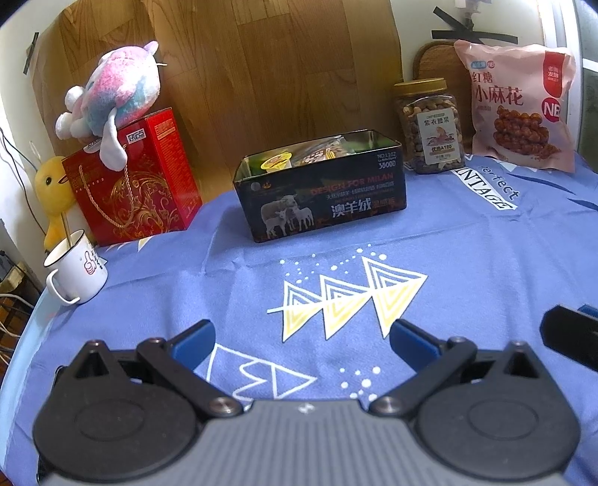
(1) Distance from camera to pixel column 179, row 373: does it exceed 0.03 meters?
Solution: yes
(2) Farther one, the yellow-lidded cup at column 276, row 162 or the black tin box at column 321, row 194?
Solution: the yellow-lidded cup
